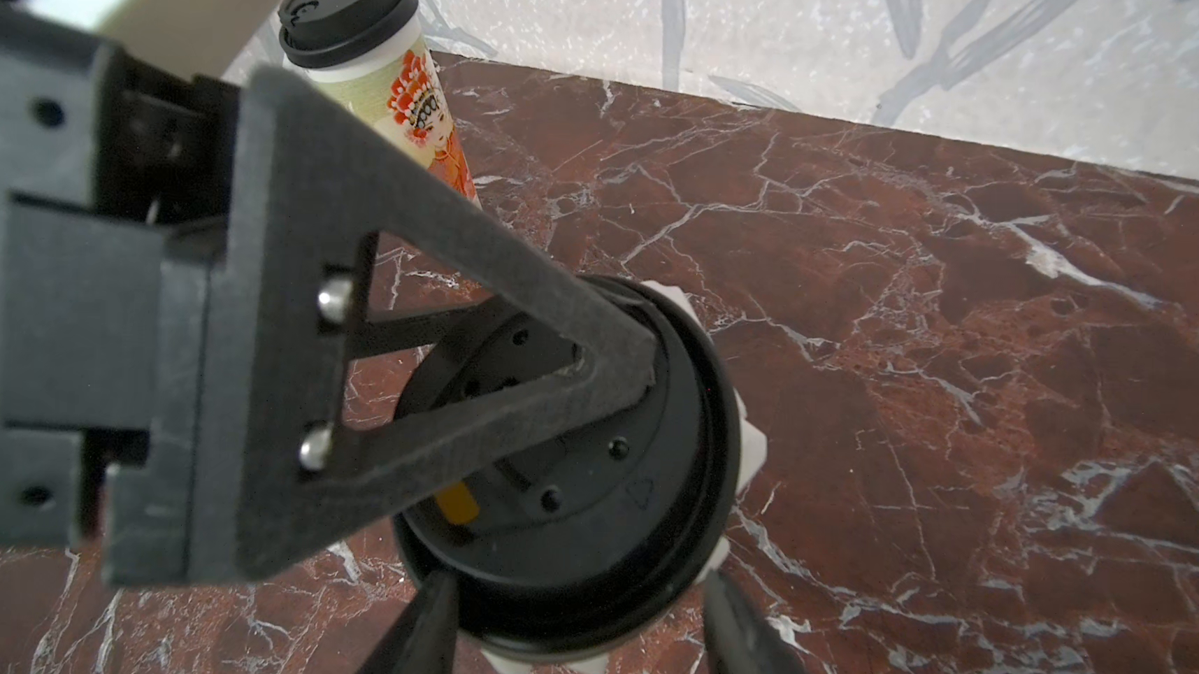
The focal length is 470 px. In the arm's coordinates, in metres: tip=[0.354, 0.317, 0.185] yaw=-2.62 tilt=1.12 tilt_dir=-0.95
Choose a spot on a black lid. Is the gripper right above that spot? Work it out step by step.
Black lid: pixel (352, 5)
Where the gripper would land: (650, 659)
Offset right in the image ≈ -0.136 m
Offset up in the image ≈ 0.286 m
Image right, in the arm's axes = (cos(yaw), sin(yaw)) = (cos(-2.62), sin(-2.62)) = (-0.867, -0.498)
Image up, in the arm's axes = (-sin(yaw), cos(yaw)) = (0.498, -0.867)
Move = offset right × image right + offset up × image up = -0.136 × (-0.867, -0.498) + 0.286 × (0.498, -0.867) = (0.260, -0.180) m
Target = tip + move = (0.354, 0.317) + (0.260, -0.180) = (0.614, 0.137) m
Length of the move = √(0.260² + (-0.180)²) = 0.316 m
Lined up (within 0.02 m)? 0.316 ≥ 0.02, so no
